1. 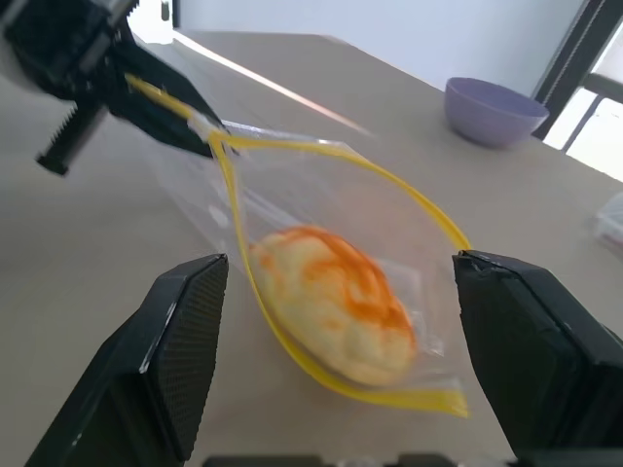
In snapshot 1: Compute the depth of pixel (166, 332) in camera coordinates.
6.5 cm
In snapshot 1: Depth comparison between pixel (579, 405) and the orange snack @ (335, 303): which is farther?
The orange snack @ (335, 303)
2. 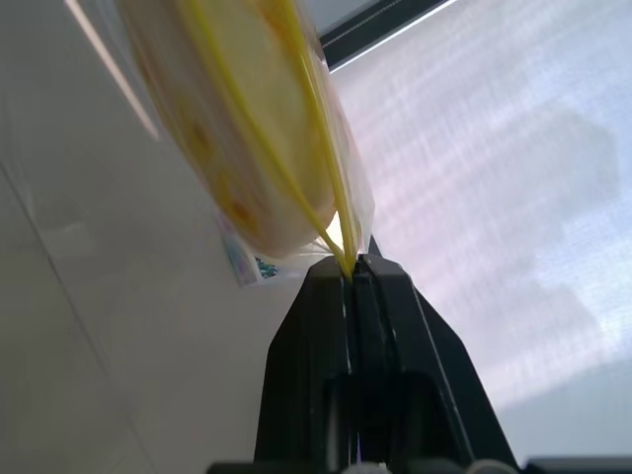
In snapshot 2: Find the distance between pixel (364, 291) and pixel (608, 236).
74.5 cm
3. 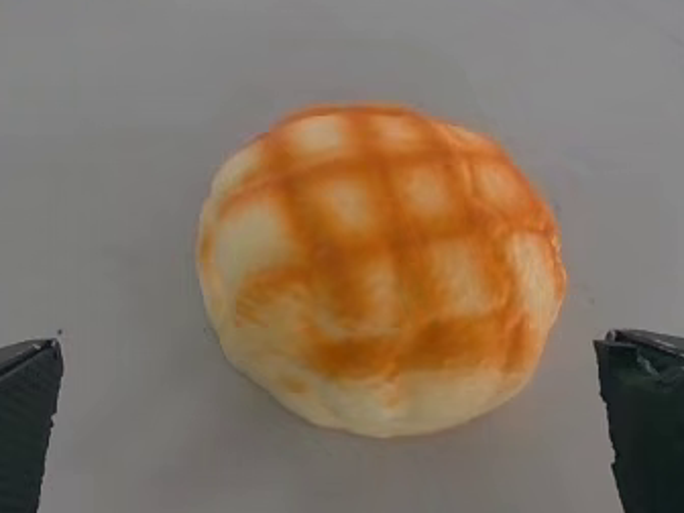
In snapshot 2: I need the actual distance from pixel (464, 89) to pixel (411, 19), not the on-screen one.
15.5 cm
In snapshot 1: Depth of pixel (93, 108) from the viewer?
18.6 cm
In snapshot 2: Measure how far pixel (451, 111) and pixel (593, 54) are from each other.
22.9 cm
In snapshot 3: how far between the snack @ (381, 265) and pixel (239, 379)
5.3 cm
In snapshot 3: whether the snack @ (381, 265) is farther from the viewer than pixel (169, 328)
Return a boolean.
False
